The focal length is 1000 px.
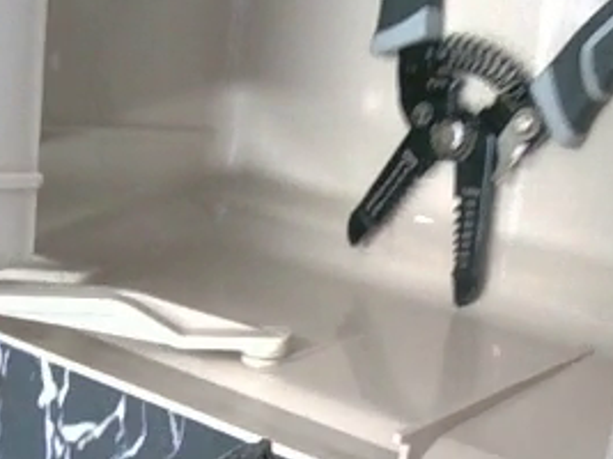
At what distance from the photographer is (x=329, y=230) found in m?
0.333

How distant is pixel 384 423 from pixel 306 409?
20 millimetres

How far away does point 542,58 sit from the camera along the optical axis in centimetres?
27.8

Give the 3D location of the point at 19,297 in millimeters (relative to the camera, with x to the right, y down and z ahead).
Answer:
(-59, 15, 226)

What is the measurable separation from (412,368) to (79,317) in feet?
0.253

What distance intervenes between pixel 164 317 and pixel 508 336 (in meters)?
0.096

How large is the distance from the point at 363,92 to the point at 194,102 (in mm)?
60

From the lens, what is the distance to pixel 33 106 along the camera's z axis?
0.225 metres

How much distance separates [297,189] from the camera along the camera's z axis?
342 mm

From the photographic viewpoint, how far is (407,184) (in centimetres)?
30.7

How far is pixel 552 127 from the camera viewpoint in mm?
272

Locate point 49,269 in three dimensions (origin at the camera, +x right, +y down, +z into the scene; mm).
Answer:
(-56, 10, 235)

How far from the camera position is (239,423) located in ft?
0.713

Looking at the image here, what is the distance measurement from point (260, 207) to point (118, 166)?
0.048 metres

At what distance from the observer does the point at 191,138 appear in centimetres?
35.0

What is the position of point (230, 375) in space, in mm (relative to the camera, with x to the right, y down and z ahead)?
(-17, 34, 235)

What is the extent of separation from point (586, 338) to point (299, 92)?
0.414ft

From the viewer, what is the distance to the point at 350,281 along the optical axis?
31.3 centimetres
